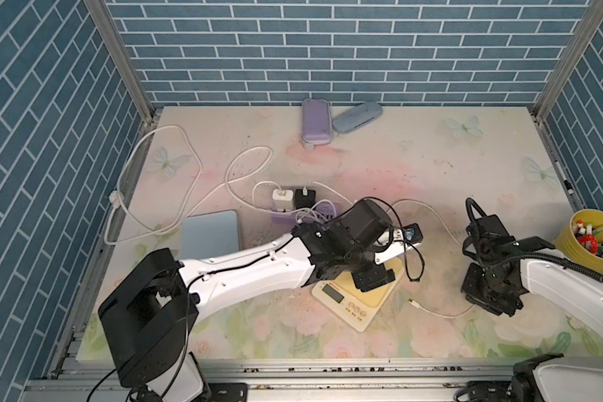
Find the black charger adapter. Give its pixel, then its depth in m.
(302, 201), 0.950 m
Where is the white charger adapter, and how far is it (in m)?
(284, 199), 0.939 m
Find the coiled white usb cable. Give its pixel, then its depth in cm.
(280, 190), 92.5 cm
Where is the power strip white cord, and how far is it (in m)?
(190, 205), 1.017 m
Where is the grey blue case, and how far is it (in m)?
(363, 114), 1.198 m
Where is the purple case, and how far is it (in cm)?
(316, 122), 117.6 cm
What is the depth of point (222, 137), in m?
1.18
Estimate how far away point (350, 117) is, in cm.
119.4
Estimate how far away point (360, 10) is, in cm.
101.3
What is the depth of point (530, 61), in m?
1.15
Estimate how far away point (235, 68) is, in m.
1.15
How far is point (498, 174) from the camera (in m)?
1.09
